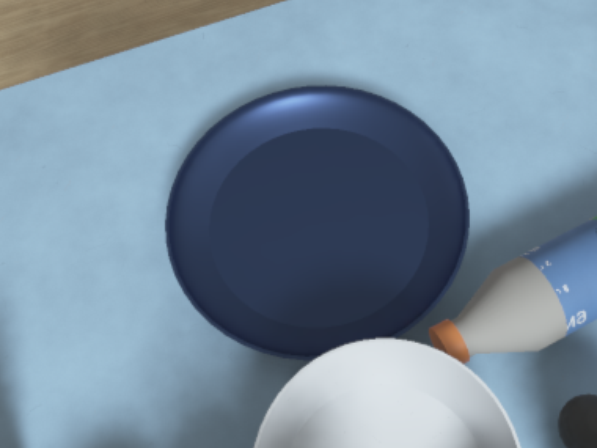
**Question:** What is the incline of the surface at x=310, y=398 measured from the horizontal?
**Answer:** 82 deg

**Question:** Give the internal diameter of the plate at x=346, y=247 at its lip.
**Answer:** 216mm

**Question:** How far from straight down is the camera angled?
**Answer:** 26 deg

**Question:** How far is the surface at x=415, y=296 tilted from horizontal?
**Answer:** 30 deg

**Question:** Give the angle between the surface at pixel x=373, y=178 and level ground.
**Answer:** 0 deg

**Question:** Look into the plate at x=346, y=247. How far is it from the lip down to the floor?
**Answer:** 19mm

